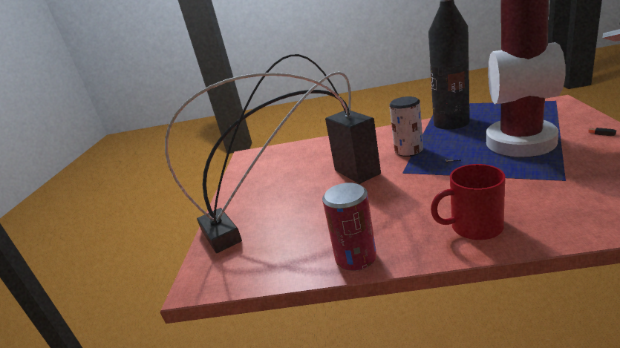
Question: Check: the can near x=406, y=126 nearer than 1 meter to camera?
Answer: yes

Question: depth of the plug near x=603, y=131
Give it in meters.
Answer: 0.816 meters

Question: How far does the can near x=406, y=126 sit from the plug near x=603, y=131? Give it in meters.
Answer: 0.399 meters

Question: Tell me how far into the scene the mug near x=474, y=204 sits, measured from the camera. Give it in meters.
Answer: 0.589 meters

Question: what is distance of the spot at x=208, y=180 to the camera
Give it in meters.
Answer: 2.796 meters

